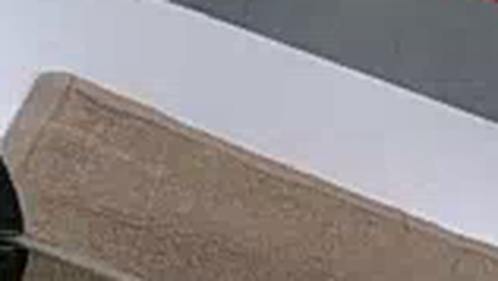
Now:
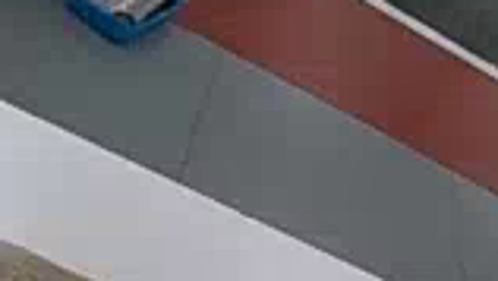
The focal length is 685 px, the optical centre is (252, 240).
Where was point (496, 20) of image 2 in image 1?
out of view
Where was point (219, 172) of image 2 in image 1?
[272, 35]
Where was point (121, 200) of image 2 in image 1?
[168, 39]
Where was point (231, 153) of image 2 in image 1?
[284, 14]
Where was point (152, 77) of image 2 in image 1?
out of view
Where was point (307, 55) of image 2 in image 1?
out of view
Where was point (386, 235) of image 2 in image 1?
[451, 85]
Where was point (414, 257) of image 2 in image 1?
[482, 105]
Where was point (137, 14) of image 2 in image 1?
out of view
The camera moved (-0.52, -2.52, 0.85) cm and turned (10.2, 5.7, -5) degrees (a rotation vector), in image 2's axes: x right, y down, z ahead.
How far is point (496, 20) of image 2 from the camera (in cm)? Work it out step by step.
Same point in image 1: out of view, so can't triangulate
Depth ≈ 333.3 cm
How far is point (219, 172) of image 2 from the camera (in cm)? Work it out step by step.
Same point in image 1: (272, 35)
Lens distortion: small
Without the rotation = (272, 35) rotated by (-10.2, -5.7, 5) degrees = (216, 162)
Parallax in y = 162 - 172 = -10 px
Pixels from centre = 162 - 240 = -78 px
Depth = (focal length × move down - pixels from centre × move ahead) / parallax = (685 × (-2.52) - (-78) × 0.85) / (-10) = (-1726.2 - (-66.3)) / (-10) = -1659.9 / (-10) = 166.0 cm
